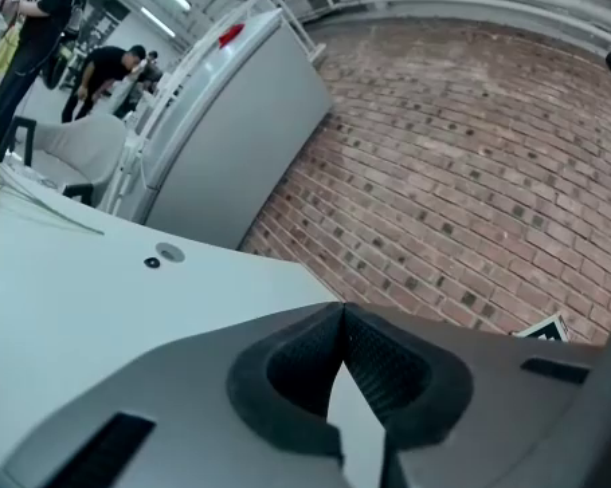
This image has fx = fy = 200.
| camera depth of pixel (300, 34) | 99 cm |
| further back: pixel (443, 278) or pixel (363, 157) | Pixel (363, 157) |
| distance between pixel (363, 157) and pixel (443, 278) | 63 cm |
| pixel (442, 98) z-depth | 65 cm |
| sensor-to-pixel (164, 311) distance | 26 cm |
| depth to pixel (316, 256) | 92 cm |
